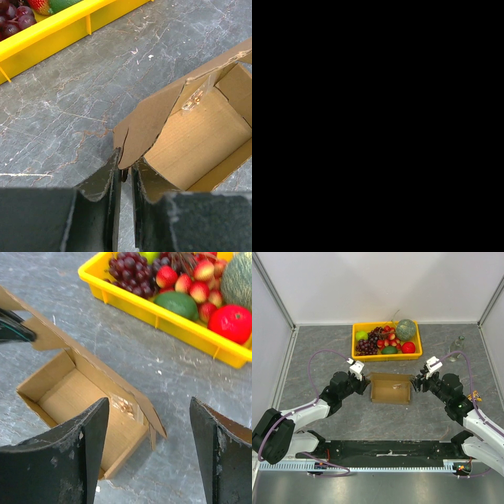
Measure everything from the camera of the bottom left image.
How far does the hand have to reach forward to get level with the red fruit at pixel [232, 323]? 19.8 cm
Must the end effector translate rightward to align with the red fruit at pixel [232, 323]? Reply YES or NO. YES
